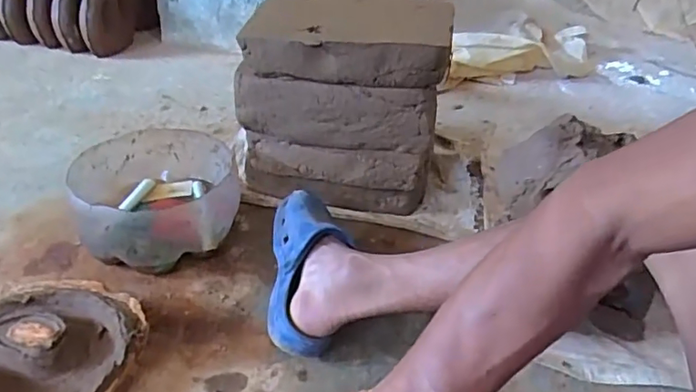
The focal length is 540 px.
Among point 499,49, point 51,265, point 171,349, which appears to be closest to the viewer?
point 171,349

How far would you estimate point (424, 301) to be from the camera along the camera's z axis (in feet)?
2.04

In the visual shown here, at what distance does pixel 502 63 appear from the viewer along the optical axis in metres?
1.42

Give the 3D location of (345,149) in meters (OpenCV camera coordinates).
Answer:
(-0.004, -0.072, 0.833)

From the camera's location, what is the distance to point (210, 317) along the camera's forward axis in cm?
72.1

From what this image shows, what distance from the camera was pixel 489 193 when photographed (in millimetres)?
986

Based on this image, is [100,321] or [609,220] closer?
[609,220]

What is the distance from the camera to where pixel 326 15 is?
2.708ft

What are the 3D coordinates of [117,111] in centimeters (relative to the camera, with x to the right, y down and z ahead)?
(-51.2, -18.8, 118.5)

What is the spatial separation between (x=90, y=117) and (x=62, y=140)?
10.2cm

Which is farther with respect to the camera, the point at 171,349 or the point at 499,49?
the point at 499,49

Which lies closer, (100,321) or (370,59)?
(100,321)

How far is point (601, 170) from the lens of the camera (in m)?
0.37

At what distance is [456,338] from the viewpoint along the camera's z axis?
1.216ft

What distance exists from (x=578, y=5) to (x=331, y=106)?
5.499ft

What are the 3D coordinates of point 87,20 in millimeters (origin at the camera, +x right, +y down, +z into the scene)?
(-679, -456, 1374)

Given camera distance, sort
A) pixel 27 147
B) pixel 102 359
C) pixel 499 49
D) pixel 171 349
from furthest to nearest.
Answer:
pixel 499 49 → pixel 27 147 → pixel 171 349 → pixel 102 359

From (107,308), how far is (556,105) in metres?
1.05

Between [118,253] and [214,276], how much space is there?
0.441 ft

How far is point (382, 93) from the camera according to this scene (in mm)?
773

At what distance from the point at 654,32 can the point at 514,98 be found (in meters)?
0.96

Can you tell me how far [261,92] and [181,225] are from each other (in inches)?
8.68

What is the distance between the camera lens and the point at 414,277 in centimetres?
62.7
